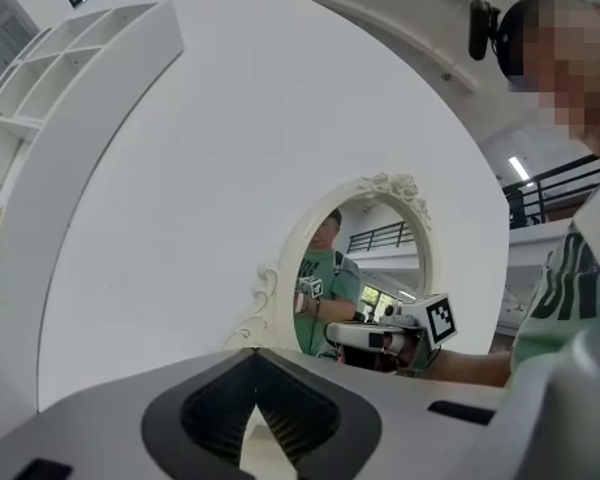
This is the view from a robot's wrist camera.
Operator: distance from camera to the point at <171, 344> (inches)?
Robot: Somewhere near 16.6 in.
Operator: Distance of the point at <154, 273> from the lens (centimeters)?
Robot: Roughly 44.1 cm.
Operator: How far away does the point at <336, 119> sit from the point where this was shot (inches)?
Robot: It's about 25.7 in away.
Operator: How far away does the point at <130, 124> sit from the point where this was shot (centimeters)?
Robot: It's about 47.5 cm away.
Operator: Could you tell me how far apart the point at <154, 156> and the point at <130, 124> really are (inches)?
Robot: Roughly 7.7 in.
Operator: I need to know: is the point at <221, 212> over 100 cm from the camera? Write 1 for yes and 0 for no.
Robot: 0
